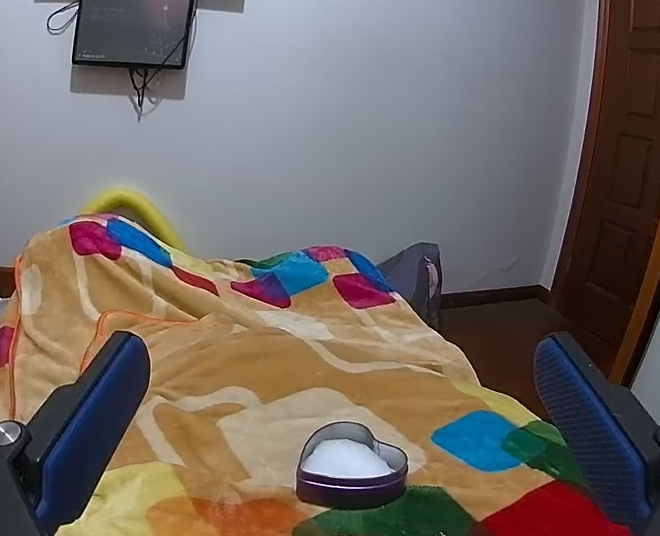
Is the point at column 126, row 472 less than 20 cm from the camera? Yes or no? no
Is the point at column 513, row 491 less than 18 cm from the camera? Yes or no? no
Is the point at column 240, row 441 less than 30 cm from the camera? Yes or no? no
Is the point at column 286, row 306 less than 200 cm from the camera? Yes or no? yes
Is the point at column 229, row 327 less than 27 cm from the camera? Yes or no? no
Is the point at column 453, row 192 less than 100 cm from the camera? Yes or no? no
